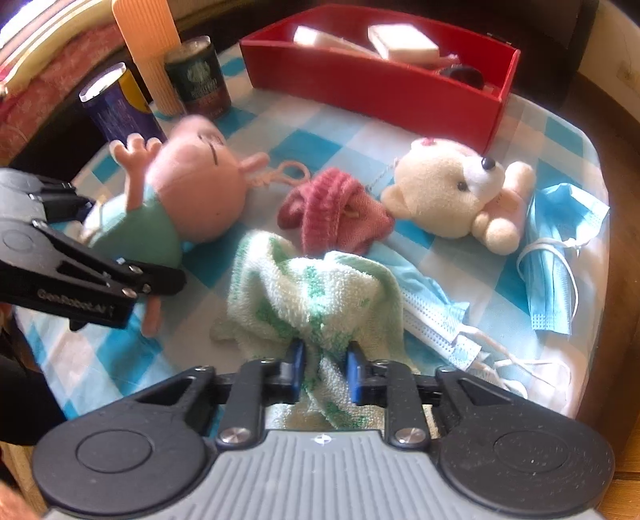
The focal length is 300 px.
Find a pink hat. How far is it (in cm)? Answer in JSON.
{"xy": [336, 215], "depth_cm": 16.4}
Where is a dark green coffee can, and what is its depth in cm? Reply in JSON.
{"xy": [192, 65], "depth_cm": 21.1}
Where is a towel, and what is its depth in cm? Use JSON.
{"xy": [332, 300], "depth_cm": 12.9}
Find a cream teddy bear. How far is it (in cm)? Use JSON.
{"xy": [454, 192], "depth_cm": 16.5}
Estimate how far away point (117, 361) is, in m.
0.183
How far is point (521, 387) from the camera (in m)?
0.152
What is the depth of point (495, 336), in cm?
16.7
